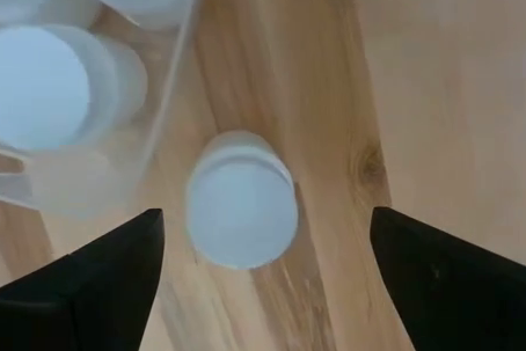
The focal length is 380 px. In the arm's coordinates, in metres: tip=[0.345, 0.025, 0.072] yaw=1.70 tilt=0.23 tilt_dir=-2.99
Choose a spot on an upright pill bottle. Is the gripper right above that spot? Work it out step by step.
Upright pill bottle: pixel (240, 199)
Going straight down, the gripper lands at: (270, 217)
Error right in the picture ≈ -0.009 m
Error up in the picture ≈ 0.006 m
Picture right, in the arm's axes = (cos(yaw), sin(yaw)) = (cos(1.70), sin(1.70)) = (-0.129, 0.992)
Picture up, in the arm's axes = (-sin(yaw), cos(yaw)) = (-0.992, -0.129)
Move = error right · picture right + error up · picture up = -0.009 · (-0.129, 0.992) + 0.006 · (-0.992, -0.129) = (-0.005, -0.010) m
Goal = tip + move = (0.345, 0.025) + (-0.005, -0.010) = (0.340, 0.015) m
Length of the move = √((-0.005)² + (-0.010)²) = 0.011 m
Lined up (within 0.02 m)? 0.011 < 0.02, so yes
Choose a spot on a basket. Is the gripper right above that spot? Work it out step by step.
Basket: pixel (168, 75)
Going straight down, the gripper lands at: (270, 217)
Error right in the picture ≈ -0.043 m
Error up in the picture ≈ 0.051 m
Picture right, in the arm's axes = (cos(yaw), sin(yaw)) = (cos(1.70), sin(1.70)) = (-0.129, 0.992)
Picture up, in the arm's axes = (-sin(yaw), cos(yaw)) = (-0.992, -0.129)
Move = error right · picture right + error up · picture up = -0.043 · (-0.129, 0.992) + 0.051 · (-0.992, -0.129) = (-0.045, -0.049) m
Goal = tip + move = (0.345, 0.025) + (-0.045, -0.049) = (0.300, -0.024) m
Length of the move = √((-0.045)² + (-0.049)²) = 0.067 m
Lined up (within 0.02 m)? 0.067 ≥ 0.02, so no
